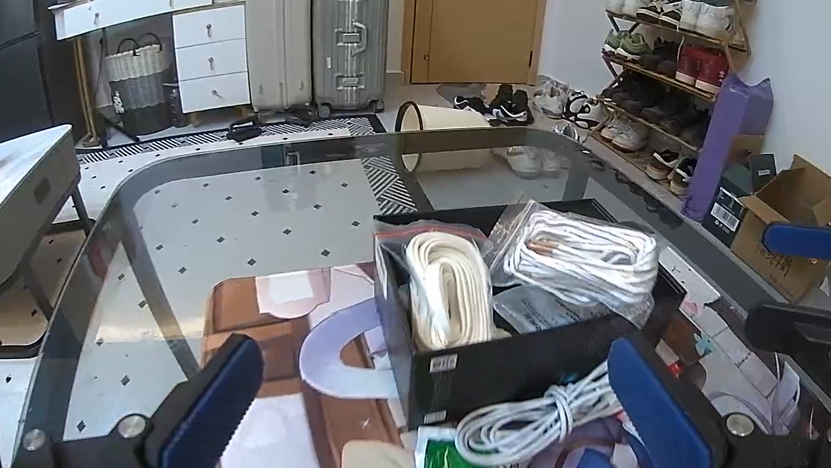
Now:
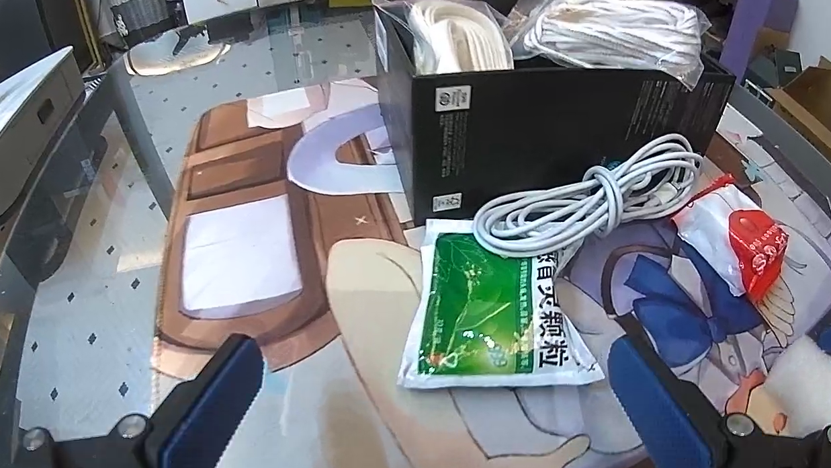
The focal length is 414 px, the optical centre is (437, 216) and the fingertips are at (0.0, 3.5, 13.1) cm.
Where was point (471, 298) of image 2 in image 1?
out of view
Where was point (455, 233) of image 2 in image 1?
[440, 441]
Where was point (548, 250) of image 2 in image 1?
[511, 462]
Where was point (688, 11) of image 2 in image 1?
[647, 245]
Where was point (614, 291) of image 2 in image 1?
out of view
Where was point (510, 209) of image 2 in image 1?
[484, 423]
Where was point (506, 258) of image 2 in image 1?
[479, 467]
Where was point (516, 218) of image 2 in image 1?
[488, 434]
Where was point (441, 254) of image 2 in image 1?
[430, 460]
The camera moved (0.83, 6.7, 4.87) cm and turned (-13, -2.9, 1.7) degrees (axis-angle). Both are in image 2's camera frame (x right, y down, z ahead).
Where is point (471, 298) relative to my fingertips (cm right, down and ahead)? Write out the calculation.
In image 1: out of view, so can't triangulate
Depth ≈ 14.8 cm
Right of the camera = (x - centre x) × depth / focal length = (471 - 437) × 14.8 / 414 = 1.2 cm
Down from the camera = (y - centre y) × depth / focal length = (298 - 216) × 14.8 / 414 = 2.9 cm
Offset = (right, down, depth) - fingertips = (1.2, 2.9, 14.8) - (0.0, 3.5, 13.1) = (1.2, -0.6, 1.7) cm
Between the fingers? no
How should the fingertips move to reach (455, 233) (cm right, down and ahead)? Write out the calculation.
In image 1: (440, 441)
Lens distortion: too large to triangulate
Depth ≈ 17.5 cm
Right of the camera = (x - centre x) × depth / focal length = (455 - 437) × 17.5 / 414 = 0.8 cm
Down from the camera = (y - centre y) × depth / focal length = (233 - 216) × 17.5 / 414 = 0.7 cm
Offset = (right, down, depth) - fingertips = (0.8, 0.7, 17.5) - (0.0, 3.5, 13.1) = (0.8, -2.8, 4.4) cm
Between the fingers? no
